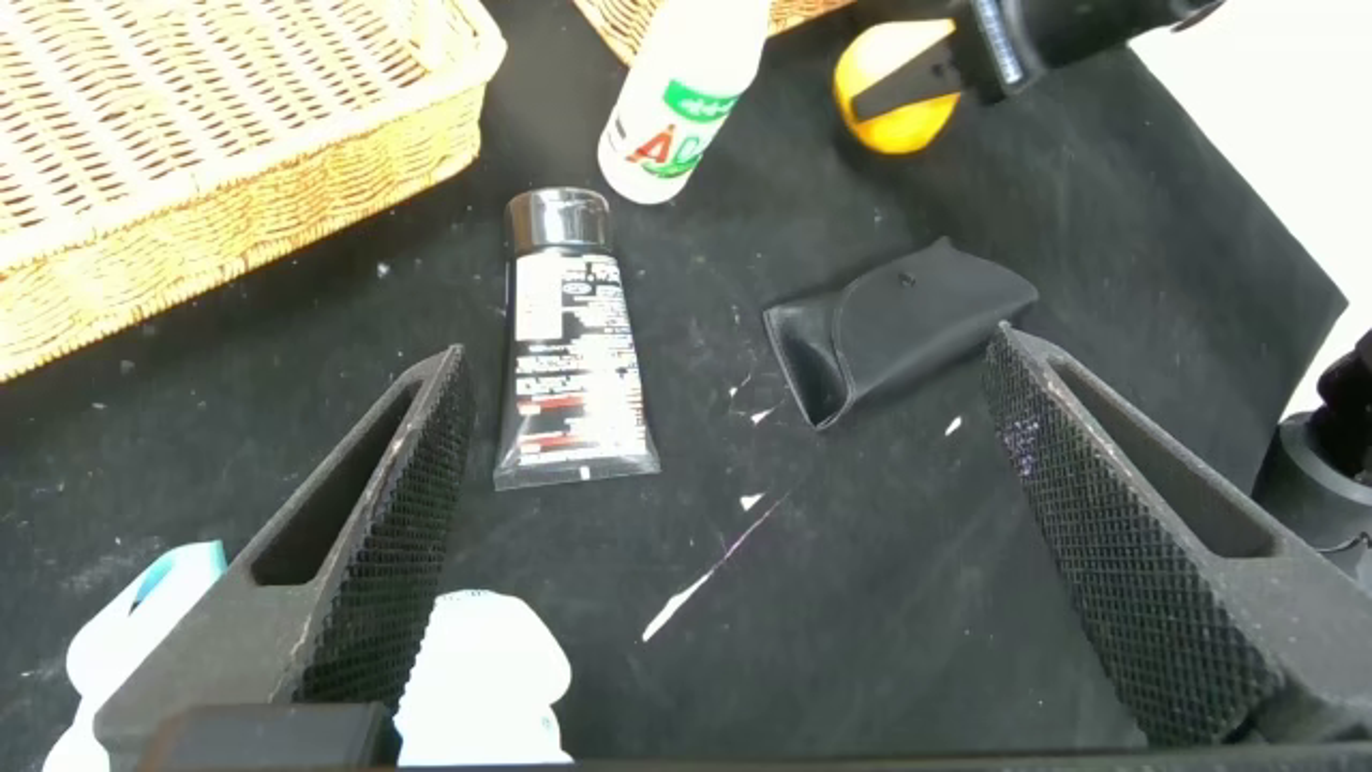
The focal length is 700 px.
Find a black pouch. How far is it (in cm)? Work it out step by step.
Position in the image: (869, 335)
Opposite edges: (878, 269), (930, 372)
Size in the image = √((930 − 878)² + (372 − 269)²) = 115 px
Real size ≈ 6.4 cm
Depth = focal length × real size / size in the image = 700 × 6.4 / 115 = 39.0 cm
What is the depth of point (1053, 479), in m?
0.10
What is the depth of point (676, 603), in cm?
30.5
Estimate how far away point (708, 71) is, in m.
0.30
